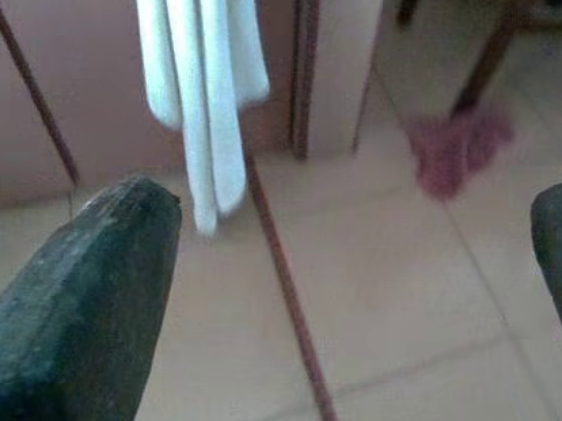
From the lens, the surface at column 167, row 238 is about 9 cm away.
The surface at column 512, row 128 sits 99 cm from the camera.
The direct distance between the surface at column 403, row 353 and the surface at column 167, row 238 works out to 77 cm.
Seen from the camera, the surface at column 403, row 353 lies at a depth of 81 cm.
From the camera's viewpoint, the farther of the surface at column 456, row 101 and the surface at column 272, row 357 is the surface at column 456, row 101.
The camera sees the surface at column 311, row 401 at a depth of 79 cm.
